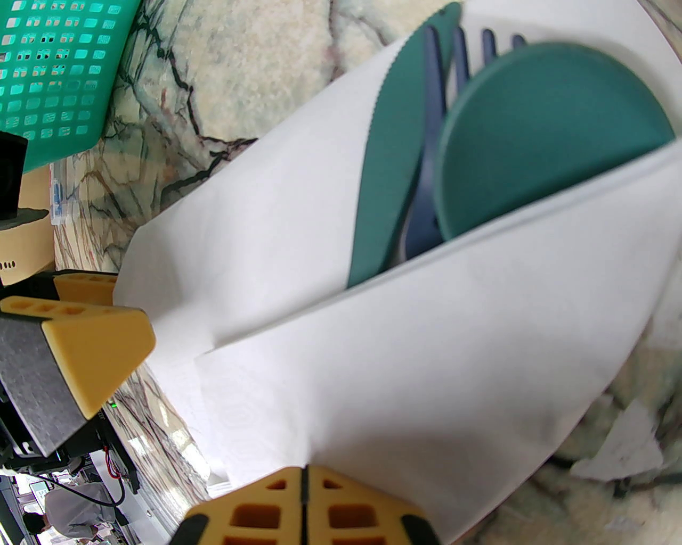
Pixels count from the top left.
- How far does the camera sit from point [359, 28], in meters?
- 0.070 m.
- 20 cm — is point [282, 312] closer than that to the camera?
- Yes.
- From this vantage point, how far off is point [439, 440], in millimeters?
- 62 mm.
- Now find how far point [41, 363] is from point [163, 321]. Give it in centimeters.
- 6.5 cm.
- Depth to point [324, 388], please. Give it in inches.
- 3.2 in.
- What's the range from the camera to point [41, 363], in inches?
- 3.4 in.
